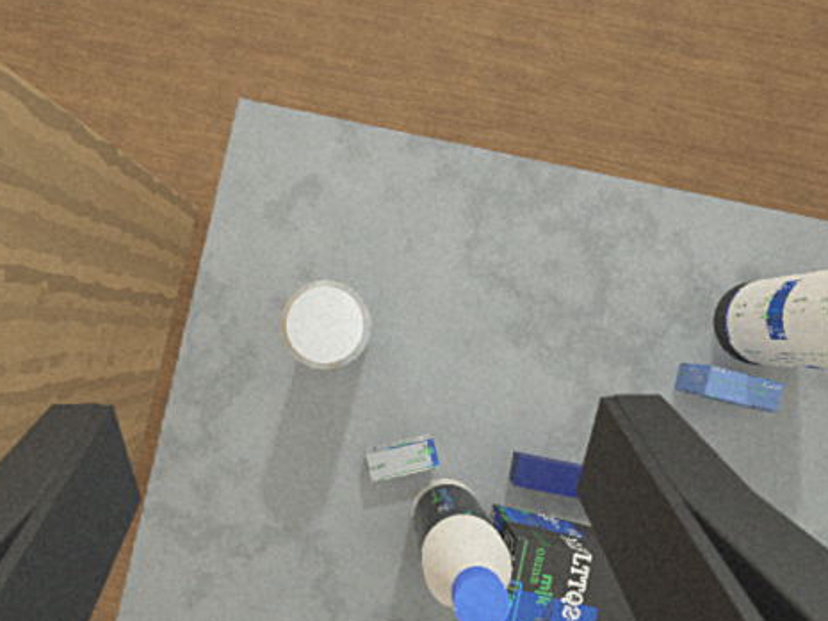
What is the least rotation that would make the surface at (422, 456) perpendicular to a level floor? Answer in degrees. approx. 90°
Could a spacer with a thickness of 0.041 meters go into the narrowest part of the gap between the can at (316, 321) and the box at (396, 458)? yes
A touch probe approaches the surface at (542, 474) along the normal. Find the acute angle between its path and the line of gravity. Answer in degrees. approx. 0°
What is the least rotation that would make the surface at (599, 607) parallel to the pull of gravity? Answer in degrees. approx. 90°
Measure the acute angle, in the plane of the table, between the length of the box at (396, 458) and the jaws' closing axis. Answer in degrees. approx. 12°
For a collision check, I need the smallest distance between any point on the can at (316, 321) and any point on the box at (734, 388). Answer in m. approx. 0.252 meters
